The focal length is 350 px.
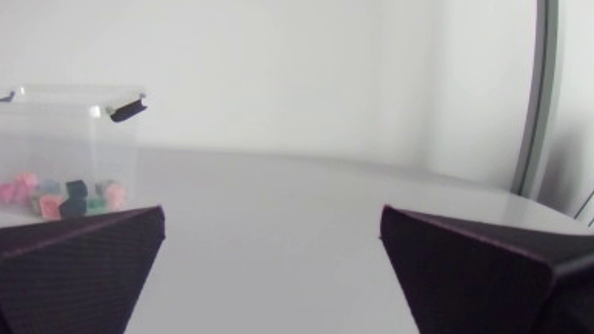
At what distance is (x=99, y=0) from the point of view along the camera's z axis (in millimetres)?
669

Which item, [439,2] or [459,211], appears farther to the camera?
[439,2]

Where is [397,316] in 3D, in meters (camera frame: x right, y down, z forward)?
(0.104, 0.156, 0.329)

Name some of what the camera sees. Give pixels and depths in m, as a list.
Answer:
- container (51,146): 0.363 m

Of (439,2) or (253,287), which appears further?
(439,2)

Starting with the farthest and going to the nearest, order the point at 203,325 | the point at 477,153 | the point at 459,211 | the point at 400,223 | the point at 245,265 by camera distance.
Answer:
the point at 477,153, the point at 459,211, the point at 245,265, the point at 203,325, the point at 400,223

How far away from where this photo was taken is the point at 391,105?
2.644 feet

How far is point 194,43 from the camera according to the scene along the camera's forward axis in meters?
0.727

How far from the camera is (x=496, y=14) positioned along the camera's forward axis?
742 millimetres

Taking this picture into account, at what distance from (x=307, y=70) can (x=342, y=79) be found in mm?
84

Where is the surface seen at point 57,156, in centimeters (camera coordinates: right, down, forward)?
(-30.2, -0.5, 37.0)

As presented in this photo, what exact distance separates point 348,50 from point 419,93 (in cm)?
20.5

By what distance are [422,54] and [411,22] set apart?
0.268 feet

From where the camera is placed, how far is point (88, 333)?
0.214 ft

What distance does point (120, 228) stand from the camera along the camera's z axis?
0.271ft

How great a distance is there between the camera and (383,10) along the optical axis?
0.728m

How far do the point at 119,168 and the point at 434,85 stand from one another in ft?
2.334

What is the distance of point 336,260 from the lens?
1.397 ft
